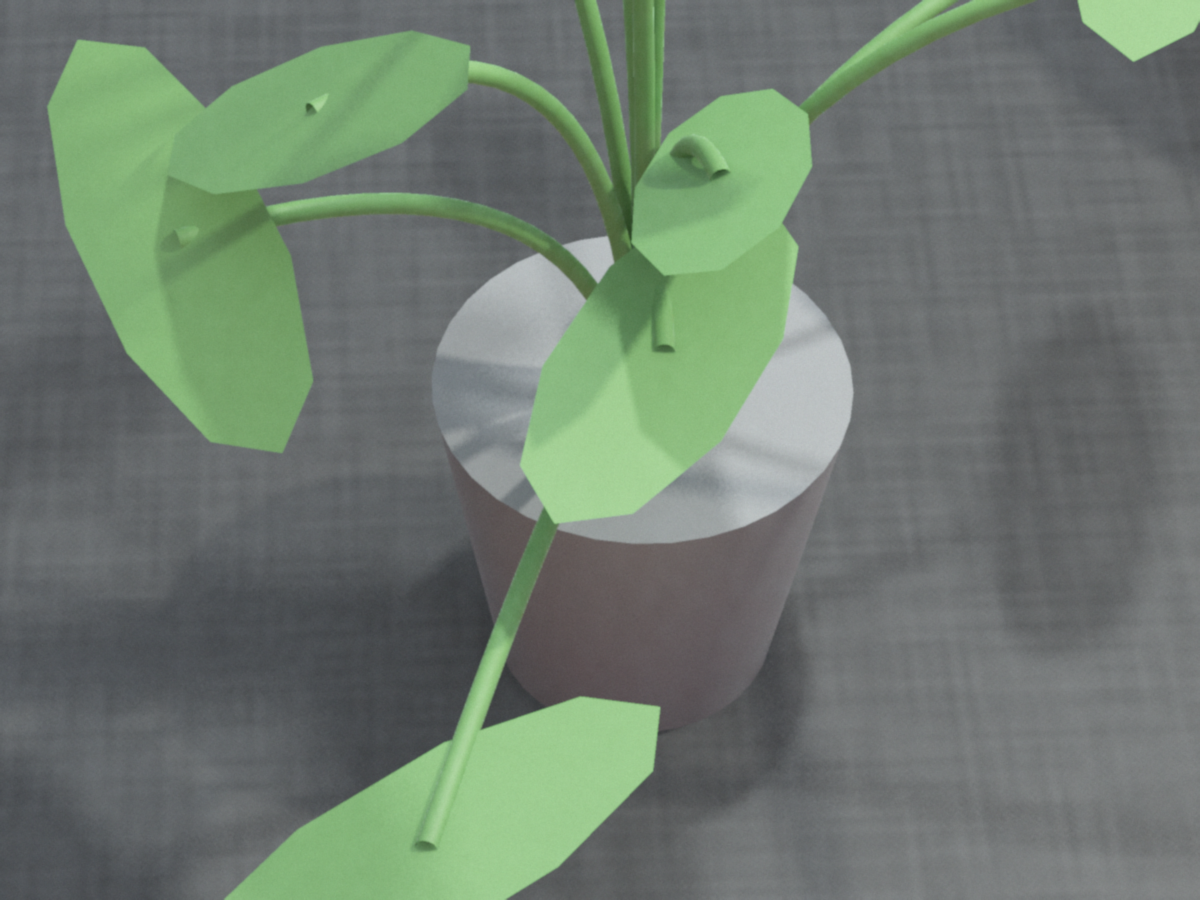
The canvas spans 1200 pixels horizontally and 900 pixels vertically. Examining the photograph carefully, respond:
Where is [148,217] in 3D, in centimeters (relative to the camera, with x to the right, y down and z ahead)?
(-8.3, -4.3, 69.4)

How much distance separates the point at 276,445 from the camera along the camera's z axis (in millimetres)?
672

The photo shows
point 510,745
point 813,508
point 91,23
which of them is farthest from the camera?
point 91,23

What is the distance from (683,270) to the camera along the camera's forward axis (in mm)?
645

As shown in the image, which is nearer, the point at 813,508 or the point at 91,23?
the point at 813,508

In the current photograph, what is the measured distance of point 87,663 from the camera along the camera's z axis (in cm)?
82.7

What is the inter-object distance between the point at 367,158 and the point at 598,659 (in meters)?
0.19

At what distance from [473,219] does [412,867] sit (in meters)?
0.14

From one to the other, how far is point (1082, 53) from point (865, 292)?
105 millimetres

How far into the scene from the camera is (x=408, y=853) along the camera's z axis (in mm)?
635

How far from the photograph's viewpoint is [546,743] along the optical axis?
649mm

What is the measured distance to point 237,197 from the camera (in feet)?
2.27

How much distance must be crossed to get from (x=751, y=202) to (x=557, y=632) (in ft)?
0.51

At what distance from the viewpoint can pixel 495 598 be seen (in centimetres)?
80.2

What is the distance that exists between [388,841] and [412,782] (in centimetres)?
1.3

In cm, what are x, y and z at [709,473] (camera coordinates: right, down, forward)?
(2.2, 0.5, 76.2)

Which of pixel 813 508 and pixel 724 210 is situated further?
pixel 813 508

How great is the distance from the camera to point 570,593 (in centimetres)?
77.2

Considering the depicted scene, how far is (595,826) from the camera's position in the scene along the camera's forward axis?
0.64 meters

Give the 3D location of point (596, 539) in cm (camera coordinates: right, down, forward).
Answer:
(-0.1, 1.8, 75.0)

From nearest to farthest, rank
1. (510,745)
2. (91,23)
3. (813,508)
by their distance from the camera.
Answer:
(510,745)
(813,508)
(91,23)

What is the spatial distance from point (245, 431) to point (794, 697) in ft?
0.63

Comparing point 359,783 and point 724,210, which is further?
point 359,783
